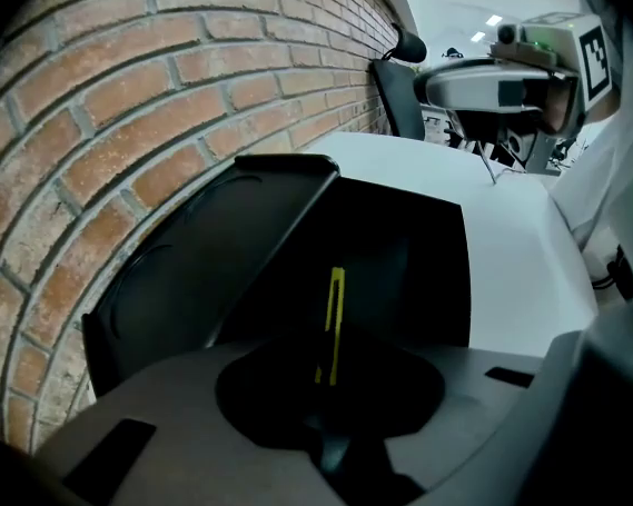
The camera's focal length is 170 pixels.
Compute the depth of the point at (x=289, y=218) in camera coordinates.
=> 4.4 inches
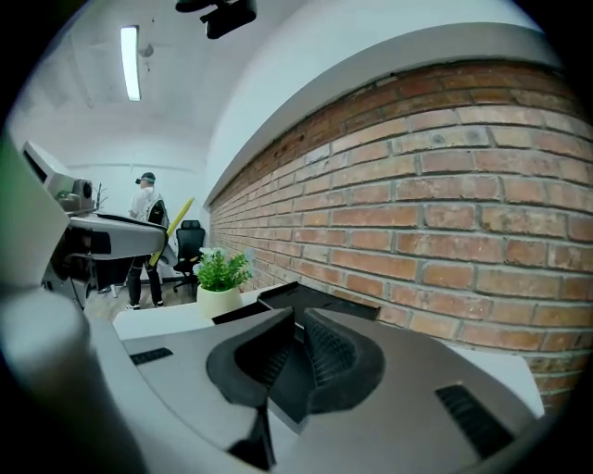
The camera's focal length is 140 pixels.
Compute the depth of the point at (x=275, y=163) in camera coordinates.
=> 26.2 inches
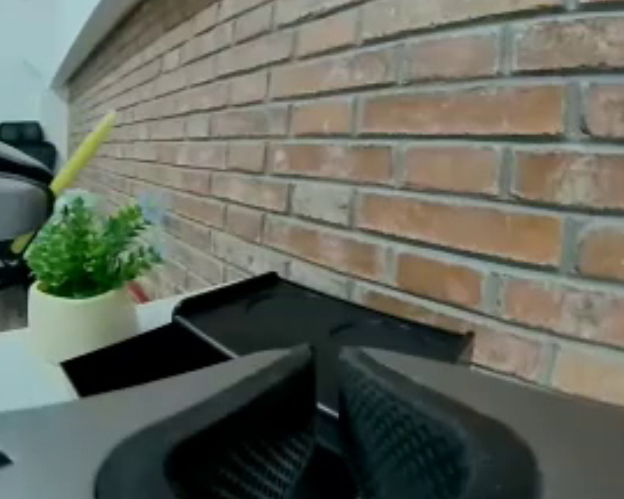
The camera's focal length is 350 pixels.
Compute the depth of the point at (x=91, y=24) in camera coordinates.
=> 39.3 inches
